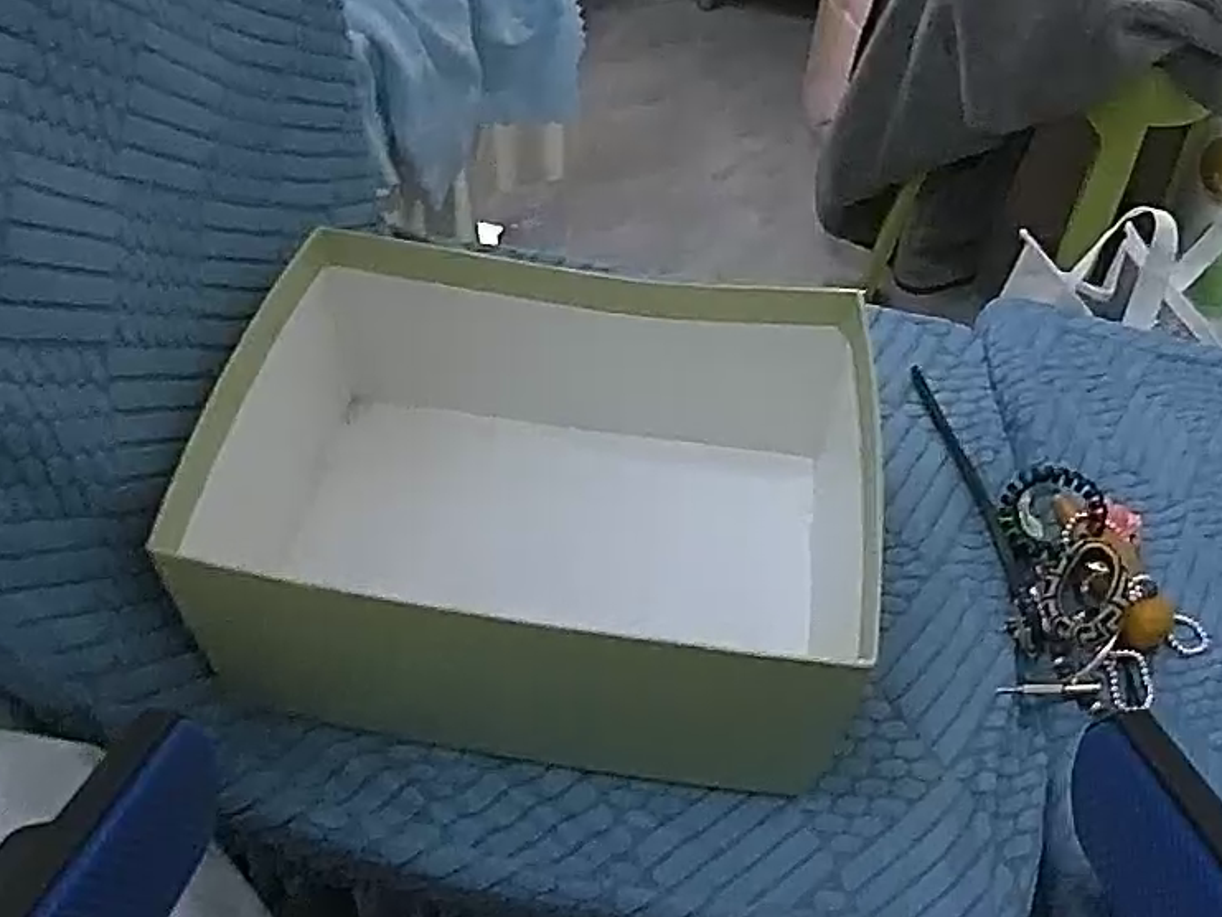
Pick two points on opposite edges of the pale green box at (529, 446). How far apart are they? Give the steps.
Actual size ≈ 19.9 cm
Edge pixels: (494, 755), (551, 267)
Size in the image = sqrt((551 - 494)^2 + (755 - 267)^2) = 491 px
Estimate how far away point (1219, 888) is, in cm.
7.5
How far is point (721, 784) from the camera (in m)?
0.370
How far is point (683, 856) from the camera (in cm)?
35.7
